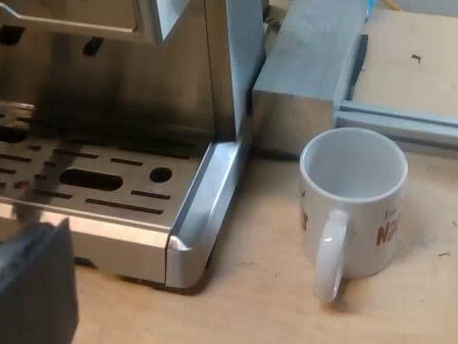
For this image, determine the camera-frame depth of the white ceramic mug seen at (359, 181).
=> about 52.8 centimetres
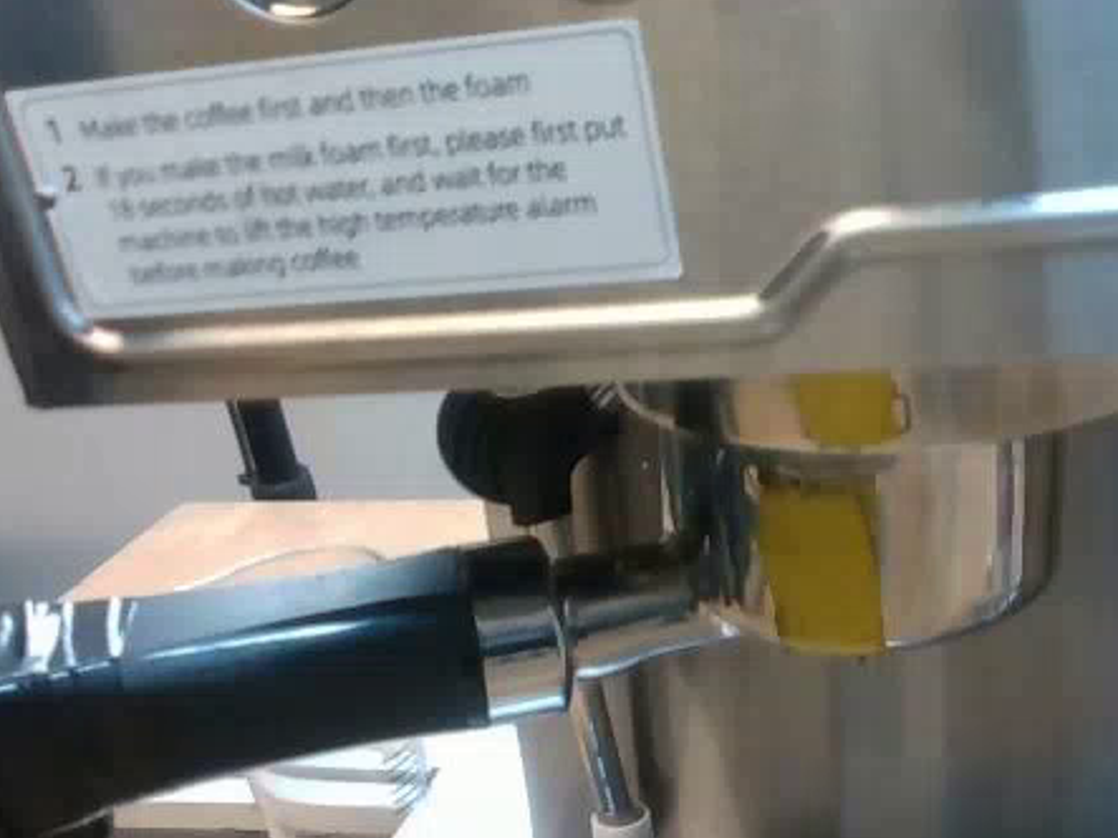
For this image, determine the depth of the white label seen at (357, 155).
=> about 16.0 centimetres
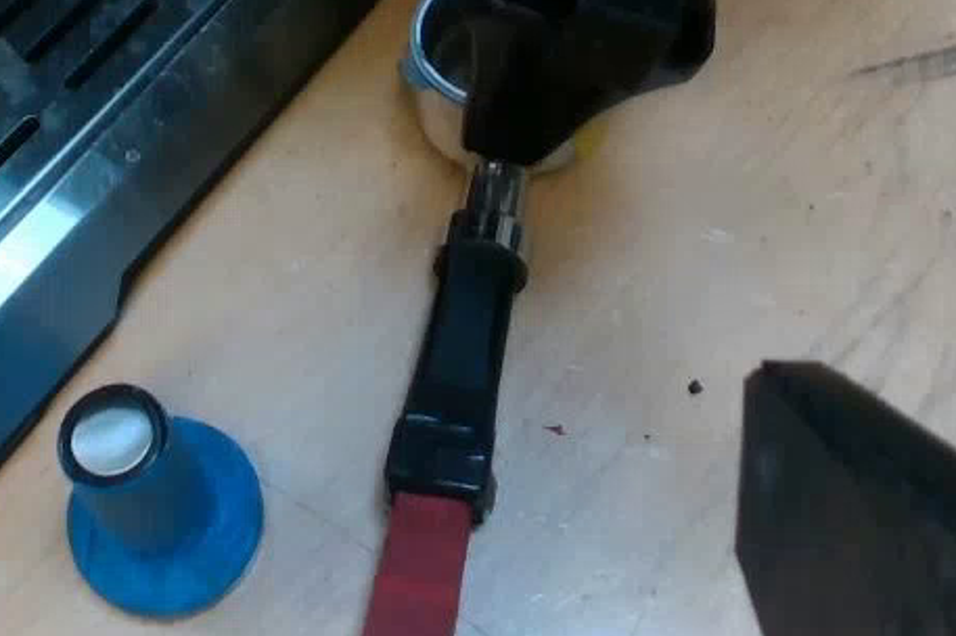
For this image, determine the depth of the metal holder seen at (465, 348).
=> about 33.0 centimetres
